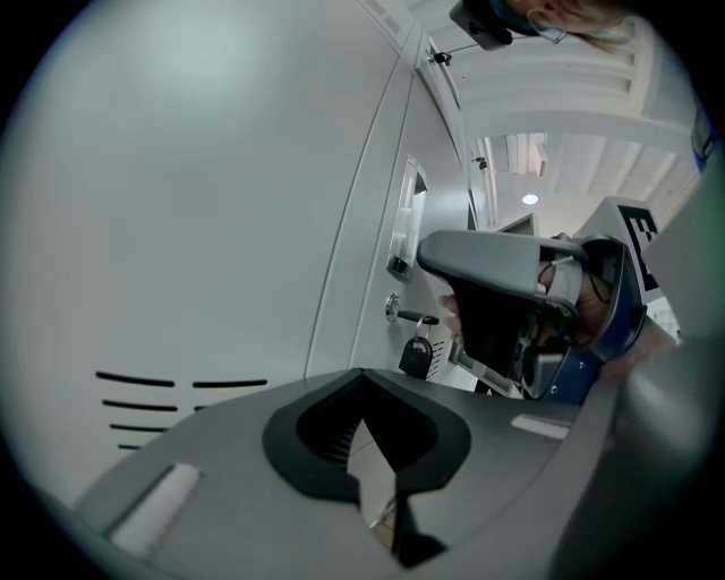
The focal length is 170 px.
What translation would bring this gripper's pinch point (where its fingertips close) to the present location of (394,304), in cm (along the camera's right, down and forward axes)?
(1.7, -4.0, 1.9)

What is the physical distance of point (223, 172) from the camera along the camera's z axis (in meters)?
0.042

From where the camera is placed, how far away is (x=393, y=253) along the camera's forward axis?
0.398 ft

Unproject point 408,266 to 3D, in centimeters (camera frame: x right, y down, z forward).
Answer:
(3.7, -1.7, 13.7)

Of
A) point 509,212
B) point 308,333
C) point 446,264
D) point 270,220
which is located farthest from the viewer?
point 509,212

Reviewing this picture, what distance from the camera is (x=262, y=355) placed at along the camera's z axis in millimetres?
62

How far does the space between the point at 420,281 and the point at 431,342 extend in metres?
0.108

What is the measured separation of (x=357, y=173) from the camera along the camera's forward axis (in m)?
0.086

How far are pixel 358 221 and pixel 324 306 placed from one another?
0.050 metres

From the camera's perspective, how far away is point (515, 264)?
0.240ft

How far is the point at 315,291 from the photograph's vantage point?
0.078 meters

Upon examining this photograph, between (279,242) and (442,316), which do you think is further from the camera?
(442,316)

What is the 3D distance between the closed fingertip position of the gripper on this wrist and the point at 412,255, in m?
0.094

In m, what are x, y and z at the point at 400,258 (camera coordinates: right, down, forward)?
(0.028, -0.021, 0.126)

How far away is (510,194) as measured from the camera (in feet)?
12.503

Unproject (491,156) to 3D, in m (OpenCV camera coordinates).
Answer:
(3.260, -3.317, 3.106)

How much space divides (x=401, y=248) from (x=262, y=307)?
10.3 centimetres

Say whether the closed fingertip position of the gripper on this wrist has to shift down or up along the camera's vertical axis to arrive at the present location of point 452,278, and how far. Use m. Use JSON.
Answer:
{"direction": "up", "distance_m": 0.059}

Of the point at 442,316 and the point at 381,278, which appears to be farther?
the point at 442,316

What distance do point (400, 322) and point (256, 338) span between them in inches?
4.39

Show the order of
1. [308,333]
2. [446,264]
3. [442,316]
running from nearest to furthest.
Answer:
[308,333] → [446,264] → [442,316]

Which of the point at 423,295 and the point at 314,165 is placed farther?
the point at 423,295

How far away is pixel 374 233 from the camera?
4.10 inches

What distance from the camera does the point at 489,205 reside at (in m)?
4.466

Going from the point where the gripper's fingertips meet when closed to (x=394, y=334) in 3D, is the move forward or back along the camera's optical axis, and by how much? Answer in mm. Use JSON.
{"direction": "forward", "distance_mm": 29}

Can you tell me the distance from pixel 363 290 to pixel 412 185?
0.104 metres

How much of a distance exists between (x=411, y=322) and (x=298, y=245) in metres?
0.129
